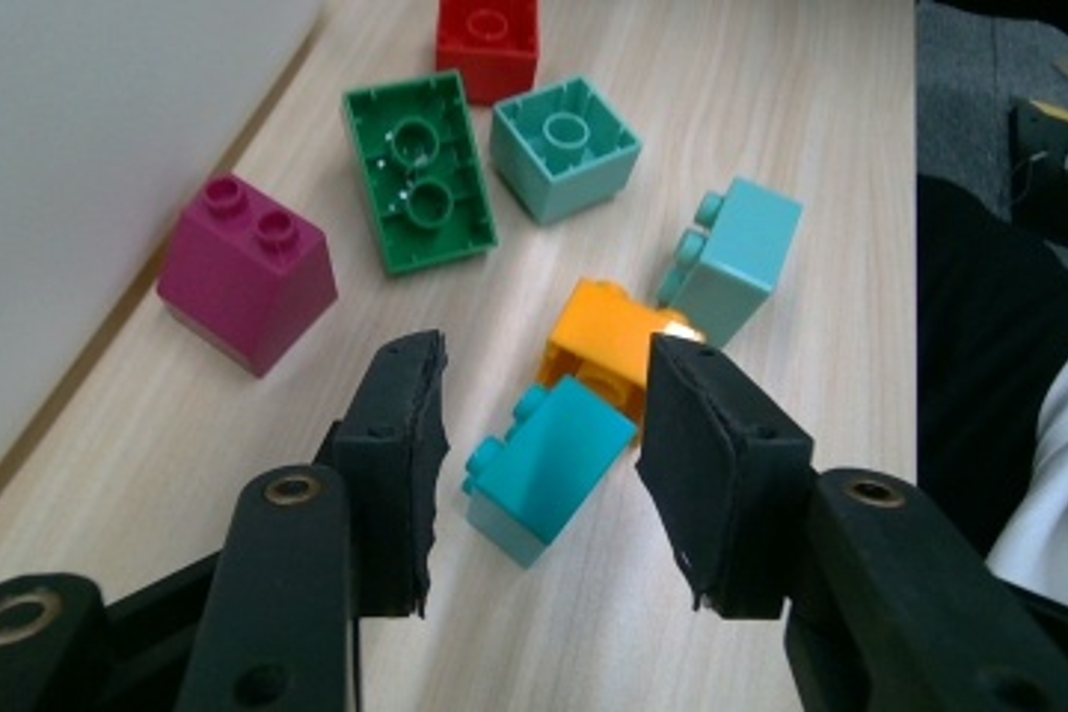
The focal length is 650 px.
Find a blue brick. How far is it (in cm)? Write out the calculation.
Position in the image: (532, 470)
Endpoints: (504, 437), (583, 500)
Size in pixels = sqrt((583 - 504)**2 + (500 - 437)**2) = 101 px
Actual size ~ 2.0 cm
Distance = focal length * actual size / size in pixels = 650 * 2.0 / 101 = 12.9 cm
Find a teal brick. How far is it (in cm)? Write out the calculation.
Position in the image: (565, 146)
Endpoints: (500, 172), (620, 122)
Size in pixels = sqrt((620 - 500)**2 + (172 - 122)**2) = 130 px
Actual size ~ 3.8 cm
Distance = focal length * actual size / size in pixels = 650 * 3.8 / 130 = 19.0 cm
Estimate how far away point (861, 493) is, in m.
0.07
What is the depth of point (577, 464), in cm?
13.0
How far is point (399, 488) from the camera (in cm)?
7.6
